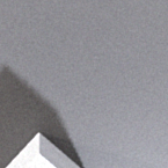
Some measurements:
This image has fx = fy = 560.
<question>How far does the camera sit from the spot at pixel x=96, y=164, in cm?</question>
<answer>I'd estimate 28.4 cm.</answer>
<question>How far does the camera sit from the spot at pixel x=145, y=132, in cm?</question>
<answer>I'd estimate 28.2 cm.</answer>
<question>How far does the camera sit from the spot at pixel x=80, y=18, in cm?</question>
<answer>I'd estimate 26.9 cm.</answer>
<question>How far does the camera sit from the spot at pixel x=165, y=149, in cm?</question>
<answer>I'd estimate 28.5 cm.</answer>
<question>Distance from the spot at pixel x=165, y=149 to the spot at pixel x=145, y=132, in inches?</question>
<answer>It's about 0.5 in.</answer>
